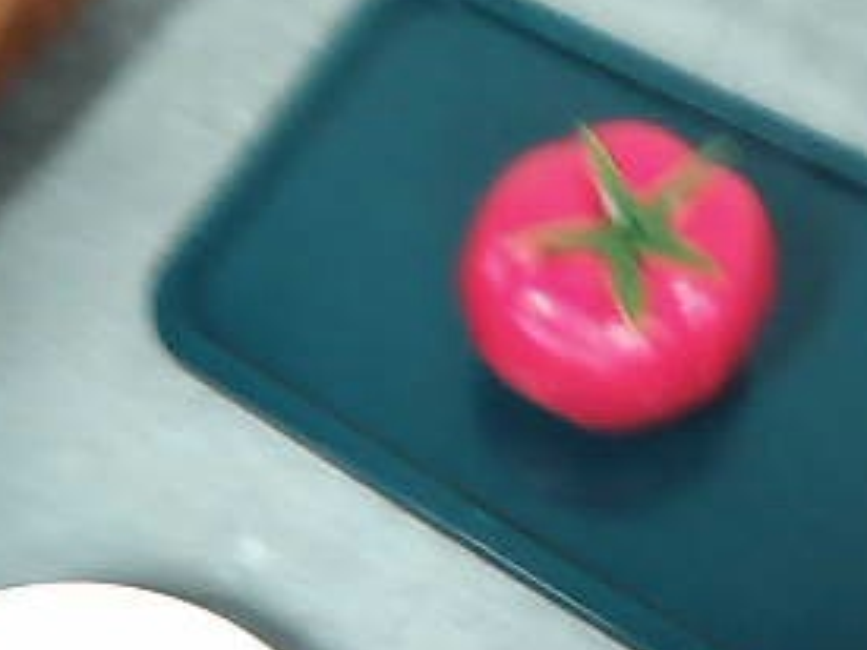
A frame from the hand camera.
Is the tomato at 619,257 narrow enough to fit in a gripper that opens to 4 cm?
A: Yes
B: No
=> B: No
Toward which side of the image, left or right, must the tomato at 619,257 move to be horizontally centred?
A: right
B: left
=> B: left
